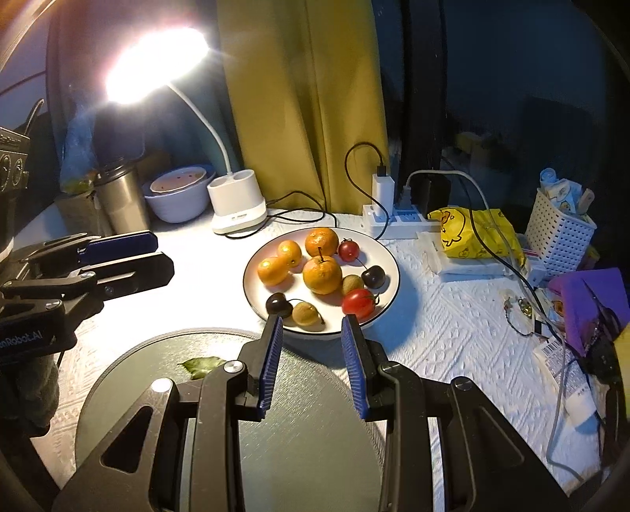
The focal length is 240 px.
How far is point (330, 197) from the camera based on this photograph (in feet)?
1.422

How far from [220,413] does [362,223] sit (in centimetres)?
38.2

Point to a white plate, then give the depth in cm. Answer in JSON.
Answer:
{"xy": [388, 254], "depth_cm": 29.1}

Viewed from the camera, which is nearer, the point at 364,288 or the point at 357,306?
the point at 357,306

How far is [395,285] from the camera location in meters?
0.248

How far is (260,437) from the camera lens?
0.507 ft

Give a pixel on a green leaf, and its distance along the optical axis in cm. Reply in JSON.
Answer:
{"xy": [203, 364], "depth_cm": 20.7}

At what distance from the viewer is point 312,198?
1.482 feet

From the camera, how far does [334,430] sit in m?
0.159

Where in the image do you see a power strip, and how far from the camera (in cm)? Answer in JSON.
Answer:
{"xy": [394, 221], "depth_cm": 35.8}

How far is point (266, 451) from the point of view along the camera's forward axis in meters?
0.145

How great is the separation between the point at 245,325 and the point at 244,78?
36.3 centimetres

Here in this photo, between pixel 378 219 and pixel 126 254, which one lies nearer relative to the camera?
pixel 126 254

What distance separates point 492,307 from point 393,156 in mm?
306

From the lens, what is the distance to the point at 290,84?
28.1 cm

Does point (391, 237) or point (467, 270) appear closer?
point (467, 270)

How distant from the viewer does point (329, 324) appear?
243 millimetres

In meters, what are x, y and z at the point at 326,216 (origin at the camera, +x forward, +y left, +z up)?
(0.435, -0.026, 0.075)

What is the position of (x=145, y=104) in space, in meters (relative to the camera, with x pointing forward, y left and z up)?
(0.363, 0.369, 0.340)

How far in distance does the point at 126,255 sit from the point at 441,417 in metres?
0.193

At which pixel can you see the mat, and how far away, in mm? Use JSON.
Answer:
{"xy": [307, 453], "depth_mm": 143}
